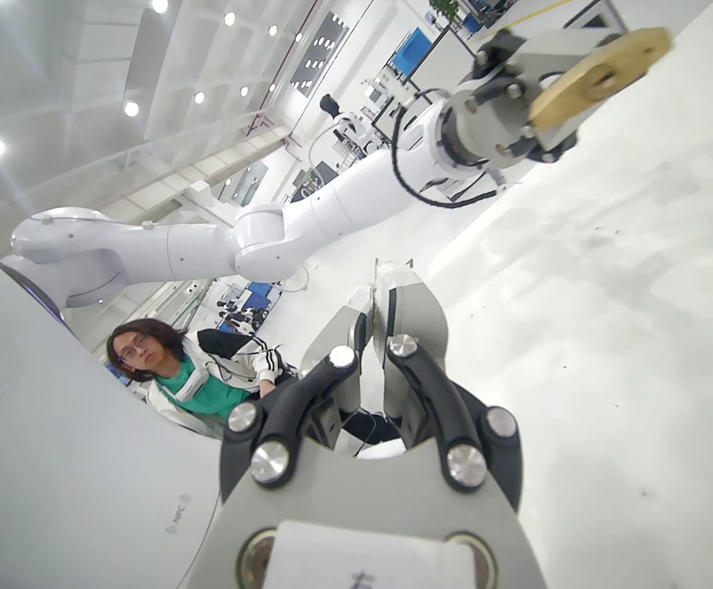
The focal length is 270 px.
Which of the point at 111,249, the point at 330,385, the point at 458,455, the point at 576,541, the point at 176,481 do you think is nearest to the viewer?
the point at 458,455

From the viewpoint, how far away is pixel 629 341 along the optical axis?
0.203 meters

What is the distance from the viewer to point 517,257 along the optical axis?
1.164 ft

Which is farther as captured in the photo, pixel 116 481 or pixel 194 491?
pixel 194 491

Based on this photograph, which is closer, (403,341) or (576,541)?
(403,341)

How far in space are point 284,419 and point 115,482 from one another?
13.38 inches

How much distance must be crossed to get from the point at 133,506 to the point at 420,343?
367 millimetres

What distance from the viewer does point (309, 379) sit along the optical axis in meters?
0.081

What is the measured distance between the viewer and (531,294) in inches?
11.98

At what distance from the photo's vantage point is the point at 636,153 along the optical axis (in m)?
0.286

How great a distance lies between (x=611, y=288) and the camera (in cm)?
23.6

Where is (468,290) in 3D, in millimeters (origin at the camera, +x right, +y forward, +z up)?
(166, 402, -14)

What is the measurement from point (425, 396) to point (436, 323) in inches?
1.23

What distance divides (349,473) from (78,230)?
0.494 meters

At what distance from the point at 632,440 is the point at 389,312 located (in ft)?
0.687

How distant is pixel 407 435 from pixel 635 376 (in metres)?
0.214

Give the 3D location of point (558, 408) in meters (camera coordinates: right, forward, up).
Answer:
(0.170, 0.218, -0.107)

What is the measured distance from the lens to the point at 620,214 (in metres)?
0.266

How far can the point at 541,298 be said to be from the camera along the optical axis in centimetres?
29.3

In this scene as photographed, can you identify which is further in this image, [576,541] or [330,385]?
[576,541]

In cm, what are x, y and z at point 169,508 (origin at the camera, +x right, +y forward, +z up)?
(-21.1, 27.3, -25.3)

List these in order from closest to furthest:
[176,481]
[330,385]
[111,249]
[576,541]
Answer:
[330,385]
[576,541]
[176,481]
[111,249]

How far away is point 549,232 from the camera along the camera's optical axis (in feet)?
1.095
